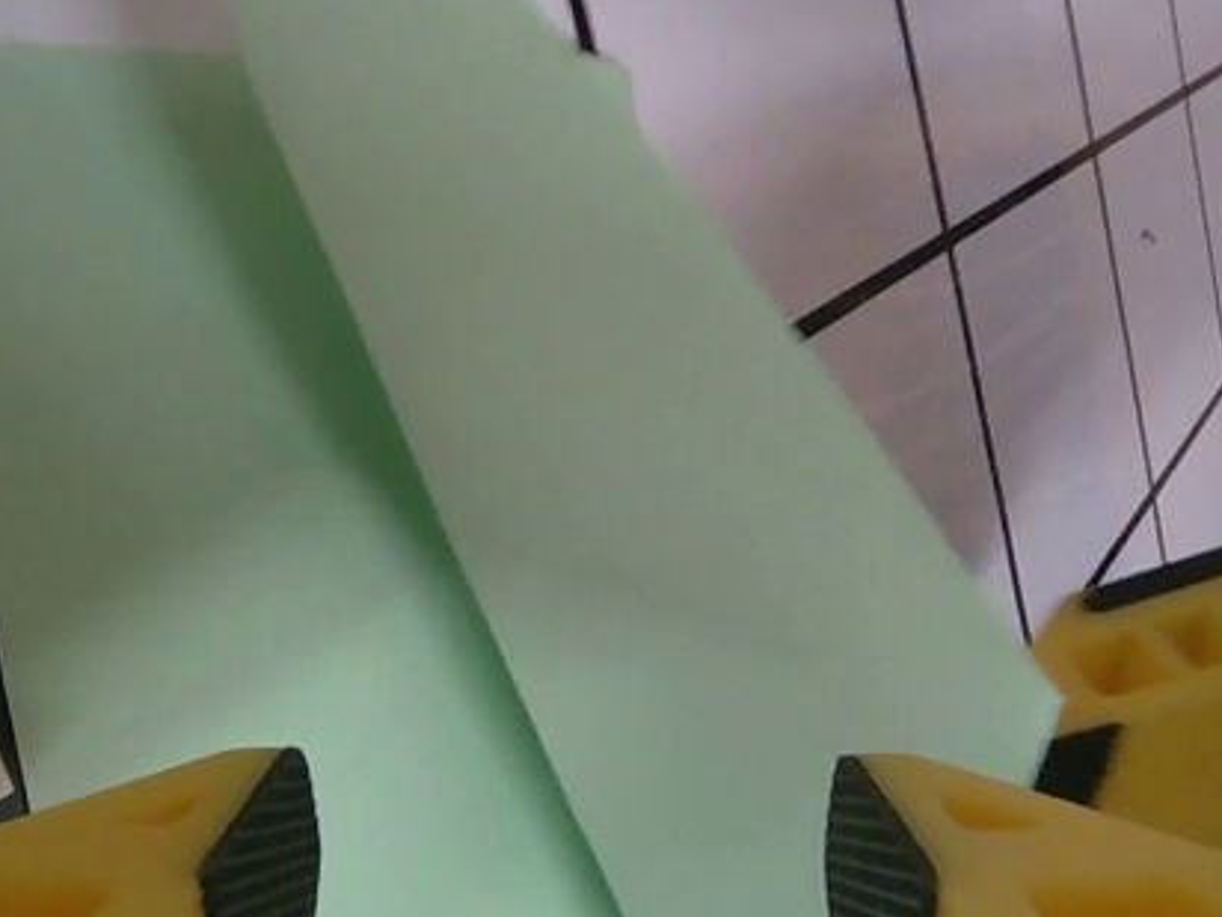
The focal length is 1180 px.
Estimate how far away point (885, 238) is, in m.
0.223
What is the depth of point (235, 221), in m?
0.120
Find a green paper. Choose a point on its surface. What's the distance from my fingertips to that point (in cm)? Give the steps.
Where the fingertips would meet: pixel (572, 805), depth ~ 9.4 cm
Green paper: pixel (215, 550), depth ~ 11.6 cm
Ahead = object depth - fingertip depth = 11.6 - 9.4 = 2.2 cm
Right of the fingertips ~ -3.5 cm
Down from the fingertips ~ -1.7 cm
Straight-line distance = sqrt(ahead**2 + right**2 + down**2) = sqrt(2.2**2 + (-3.5)**2 + (-1.7)**2) = 4.5 cm
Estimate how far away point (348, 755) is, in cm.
12.6
